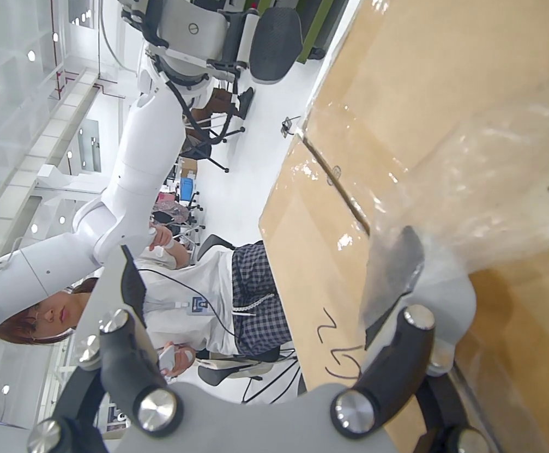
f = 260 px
- the spot at 260,169 depth value: 2179 millimeters
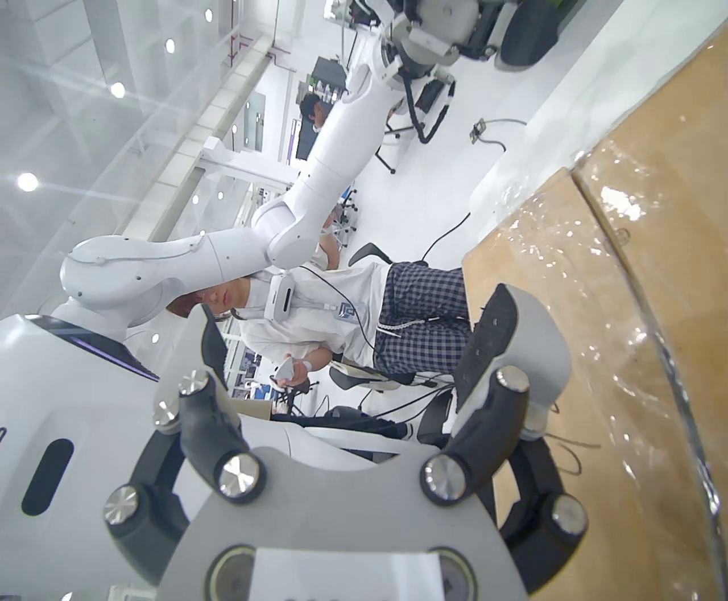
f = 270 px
- the spot at 395,218 depth value: 2480 millimeters
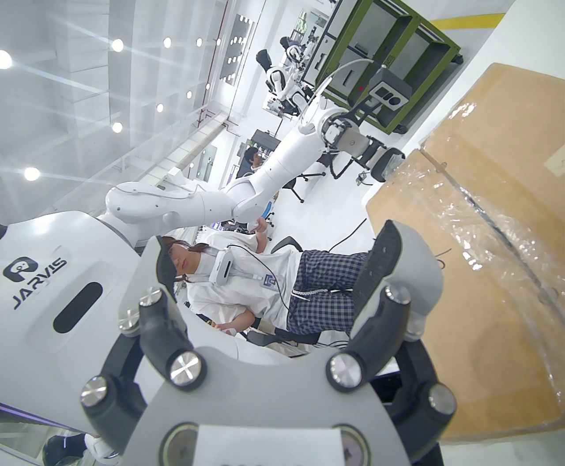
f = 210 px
- the spot at 401,305 depth value: 70 millimeters
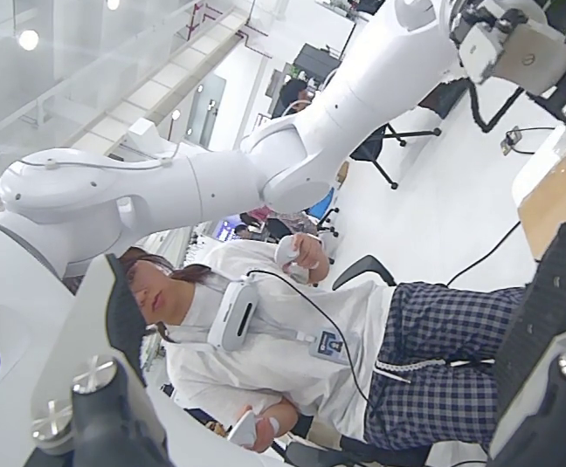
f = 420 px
- the spot at 533,211 depth value: 319 millimeters
